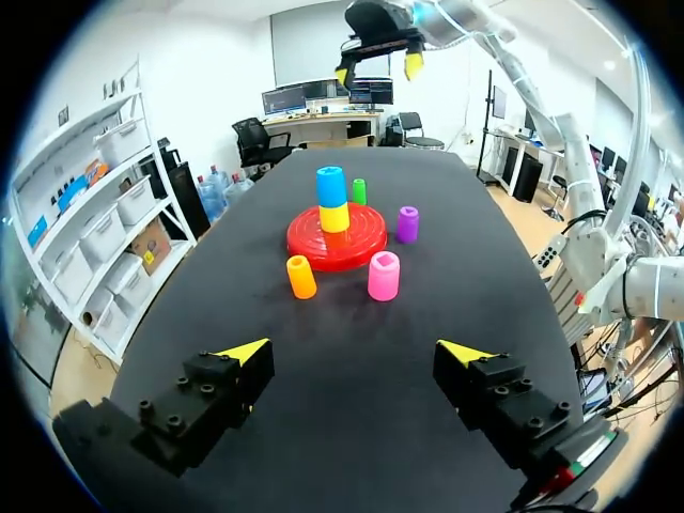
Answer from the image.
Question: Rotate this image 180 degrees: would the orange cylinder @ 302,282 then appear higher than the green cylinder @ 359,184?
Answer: yes

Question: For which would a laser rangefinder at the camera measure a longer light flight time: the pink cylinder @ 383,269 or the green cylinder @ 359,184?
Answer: the green cylinder

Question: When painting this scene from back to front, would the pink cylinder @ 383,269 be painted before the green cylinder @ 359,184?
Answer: no

